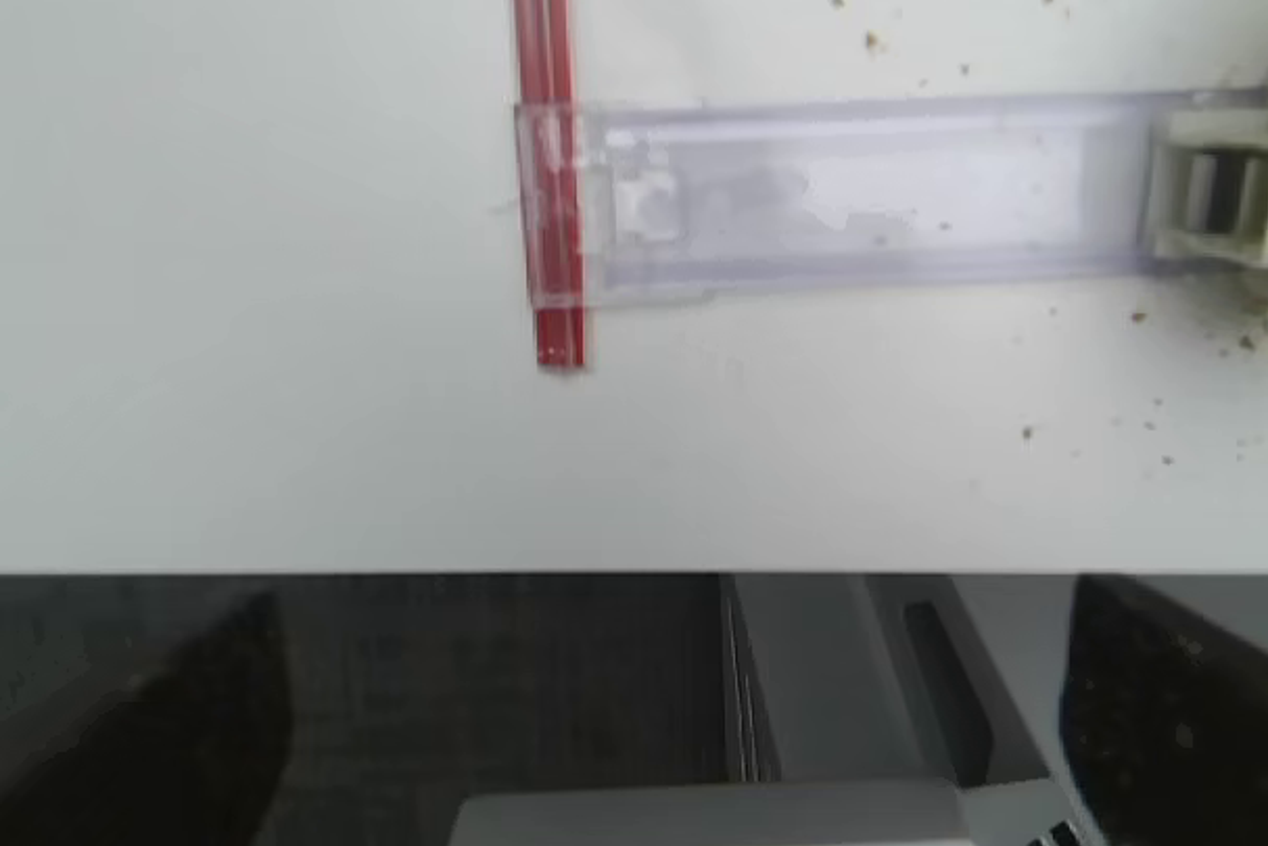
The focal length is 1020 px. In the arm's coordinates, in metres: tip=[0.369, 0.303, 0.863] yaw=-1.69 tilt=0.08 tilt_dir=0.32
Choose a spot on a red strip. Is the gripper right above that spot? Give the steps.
Red strip: at (569, 274)
Spot straight below the gripper: (687, 404)
Gap right in the image ≈ -0.023 m
Gap up in the image ≈ 0.027 m
Image right, in the arm's axes = (cos(yaw), sin(yaw)) = (cos(-1.69), sin(-1.69)) = (-0.119, -0.993)
Image up, in the arm's axes = (-sin(yaw), cos(yaw)) = (0.993, -0.119)
Move = gap right × image right + gap up × image up = -0.023 × (-0.119, -0.993) + 0.027 × (0.993, -0.119) = (0.030, 0.020) m
Target = tip + move = (0.369, 0.303) + (0.030, 0.020) = (0.399, 0.323) m
Distance to move = √(0.030² + 0.020²) = 0.036 m
Lined up (within 0.02 m)? 0.036 ≥ 0.02, so no
